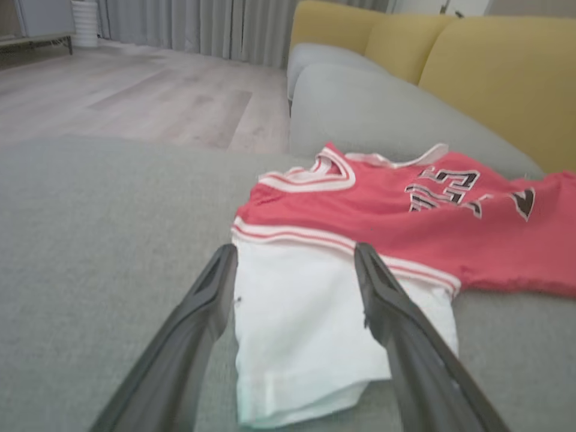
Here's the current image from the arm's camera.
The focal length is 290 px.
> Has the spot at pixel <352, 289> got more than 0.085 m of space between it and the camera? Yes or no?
Yes
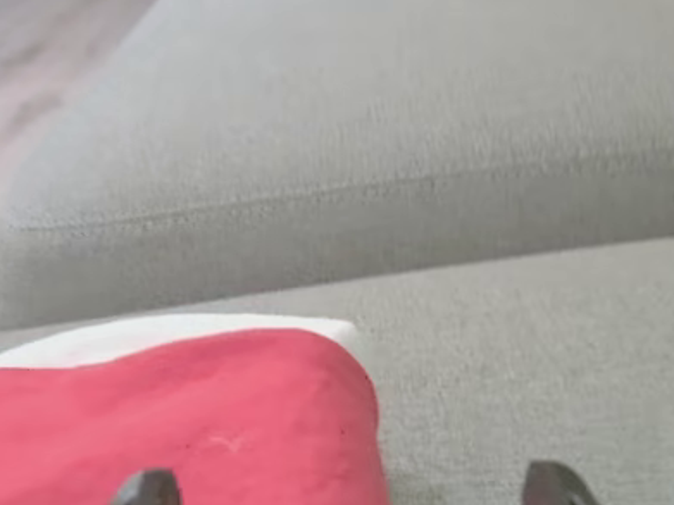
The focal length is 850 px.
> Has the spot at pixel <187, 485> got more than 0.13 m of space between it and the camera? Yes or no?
Yes
